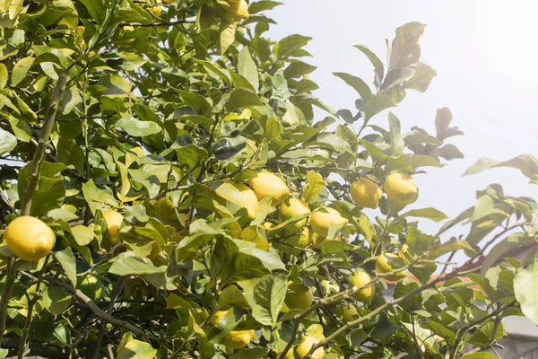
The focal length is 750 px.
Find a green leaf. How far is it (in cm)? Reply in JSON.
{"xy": [134, 267], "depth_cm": 130.9}
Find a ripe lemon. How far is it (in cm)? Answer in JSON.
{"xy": [30, 238], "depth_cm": 123.3}
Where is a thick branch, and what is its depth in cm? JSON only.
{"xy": [42, 144], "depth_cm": 115.6}
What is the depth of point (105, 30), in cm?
172.0
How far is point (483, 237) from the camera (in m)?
1.27
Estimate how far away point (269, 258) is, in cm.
141.6
